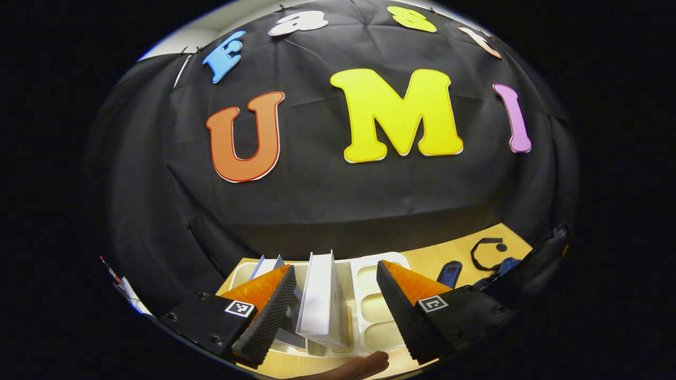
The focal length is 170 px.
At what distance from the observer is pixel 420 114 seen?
363mm

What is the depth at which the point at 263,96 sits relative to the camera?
381mm

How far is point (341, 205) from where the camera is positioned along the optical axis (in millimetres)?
462

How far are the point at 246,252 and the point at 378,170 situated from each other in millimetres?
605

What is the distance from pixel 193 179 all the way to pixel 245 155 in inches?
10.70

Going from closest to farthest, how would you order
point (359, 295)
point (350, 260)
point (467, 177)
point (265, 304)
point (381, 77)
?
point (265, 304), point (359, 295), point (350, 260), point (381, 77), point (467, 177)

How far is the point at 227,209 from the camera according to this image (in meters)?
0.49

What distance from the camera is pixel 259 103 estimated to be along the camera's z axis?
38.6 centimetres

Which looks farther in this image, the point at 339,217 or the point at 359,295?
the point at 339,217

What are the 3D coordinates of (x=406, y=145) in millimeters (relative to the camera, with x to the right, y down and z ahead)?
(185, -141, 399)

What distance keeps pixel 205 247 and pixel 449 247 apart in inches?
40.31

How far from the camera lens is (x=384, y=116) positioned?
14.94 inches

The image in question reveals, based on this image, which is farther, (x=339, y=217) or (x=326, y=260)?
(x=339, y=217)

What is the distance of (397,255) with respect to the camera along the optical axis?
0.28 m

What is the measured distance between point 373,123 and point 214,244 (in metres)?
0.81

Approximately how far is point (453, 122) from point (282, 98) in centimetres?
49.1

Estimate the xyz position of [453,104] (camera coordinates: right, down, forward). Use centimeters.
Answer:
(34.1, -29.3, 33.3)

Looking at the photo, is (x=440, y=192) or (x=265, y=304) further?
(x=440, y=192)

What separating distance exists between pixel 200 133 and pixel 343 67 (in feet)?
1.72

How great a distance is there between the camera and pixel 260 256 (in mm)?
560

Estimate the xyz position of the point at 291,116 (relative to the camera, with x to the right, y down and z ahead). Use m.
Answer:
(-0.122, -0.235, 0.400)

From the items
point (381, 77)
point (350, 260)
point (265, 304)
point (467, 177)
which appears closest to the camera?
point (265, 304)

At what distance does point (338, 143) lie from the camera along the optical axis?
419mm
